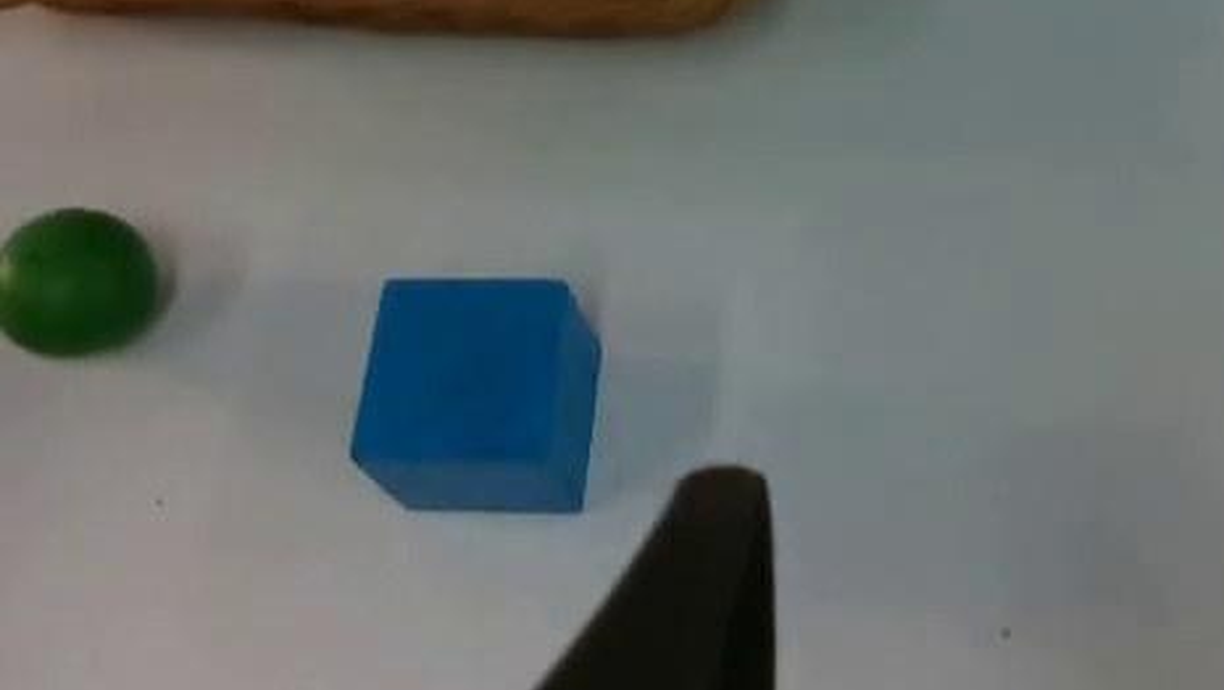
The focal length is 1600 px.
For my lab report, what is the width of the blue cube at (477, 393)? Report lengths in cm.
6.3 centimeters
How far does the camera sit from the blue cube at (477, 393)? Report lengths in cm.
40.3 centimeters
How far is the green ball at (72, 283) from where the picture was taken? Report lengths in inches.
17.5 inches
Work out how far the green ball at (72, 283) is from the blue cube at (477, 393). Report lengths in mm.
129 millimeters
